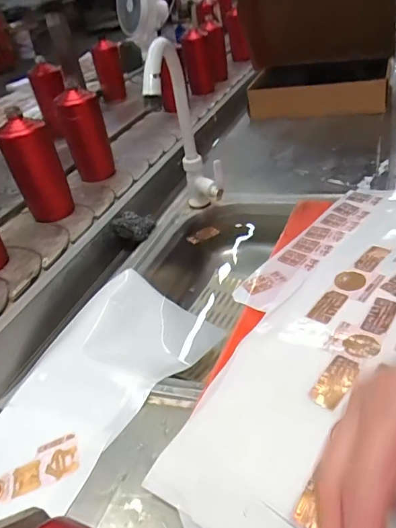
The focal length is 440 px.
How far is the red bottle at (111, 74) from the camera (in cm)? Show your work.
Edge pixels: (103, 38), (114, 101)
Physical size ~ 20.2 cm
Size in pixels = sqrt((114 - 103)**2 + (101 - 38)**2) = 64 px
Distance = focal length * physical size / size in pixels = 440 * 20.2 / 64 = 138.9 cm
